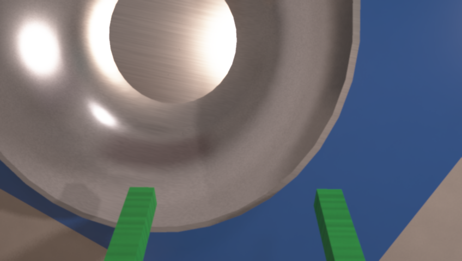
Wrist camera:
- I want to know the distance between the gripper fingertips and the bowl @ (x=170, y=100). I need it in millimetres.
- It measures 87 millimetres.
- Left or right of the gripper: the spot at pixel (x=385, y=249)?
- Looks like right.
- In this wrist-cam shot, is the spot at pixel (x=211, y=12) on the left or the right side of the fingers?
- The spot at pixel (x=211, y=12)? left.
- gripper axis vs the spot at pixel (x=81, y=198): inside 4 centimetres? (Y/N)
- N.
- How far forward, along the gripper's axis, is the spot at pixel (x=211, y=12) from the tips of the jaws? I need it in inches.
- Still 3.7 inches.
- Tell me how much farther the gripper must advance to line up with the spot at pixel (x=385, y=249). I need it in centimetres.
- About 3.4 centimetres.
